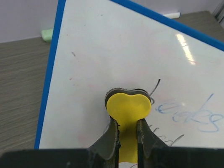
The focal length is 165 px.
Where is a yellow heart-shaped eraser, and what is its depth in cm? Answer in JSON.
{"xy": [128, 109], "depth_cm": 13.0}
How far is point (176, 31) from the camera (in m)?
0.13
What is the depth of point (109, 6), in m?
0.13
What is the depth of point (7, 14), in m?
0.28
